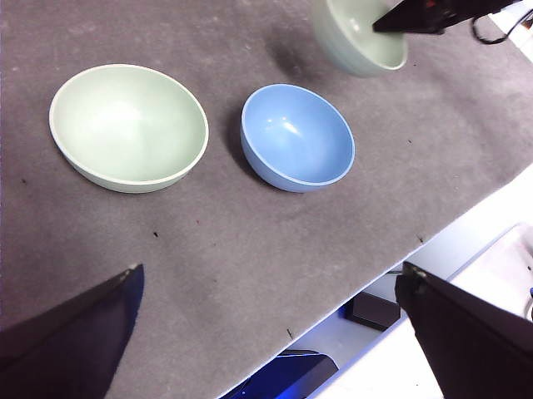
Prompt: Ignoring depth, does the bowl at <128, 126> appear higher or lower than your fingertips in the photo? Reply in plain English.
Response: In the photo, the bowl at <128, 126> appears higher than the fingertips.

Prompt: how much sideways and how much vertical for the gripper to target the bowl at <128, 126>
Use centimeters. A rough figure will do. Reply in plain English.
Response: Depth aside, aligning with the bowl at <128, 126> needs a move of 15 cm to the left and 0 cm up.

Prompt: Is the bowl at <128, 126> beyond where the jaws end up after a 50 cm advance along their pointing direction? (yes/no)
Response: No

